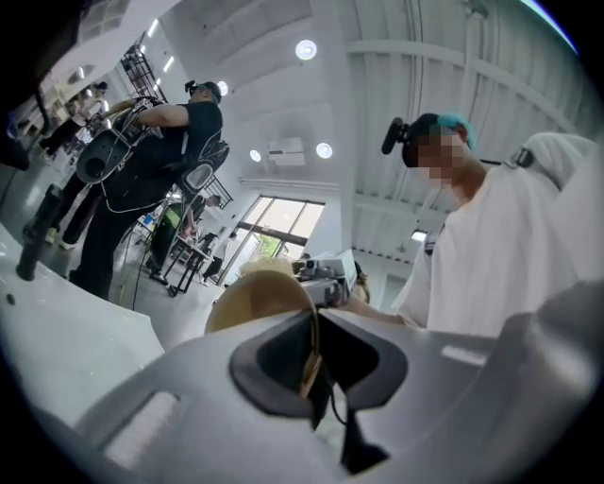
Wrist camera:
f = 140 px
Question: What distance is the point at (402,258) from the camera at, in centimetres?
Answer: 326.5 centimetres.

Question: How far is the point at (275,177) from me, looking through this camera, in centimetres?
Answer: 637.4 centimetres.

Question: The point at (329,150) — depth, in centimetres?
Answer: 400.2 centimetres.

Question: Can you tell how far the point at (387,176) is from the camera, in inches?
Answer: 71.2 inches.

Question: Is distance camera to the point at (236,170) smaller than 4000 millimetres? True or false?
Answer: False.

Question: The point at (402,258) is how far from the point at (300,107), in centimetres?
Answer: 539.9 centimetres.

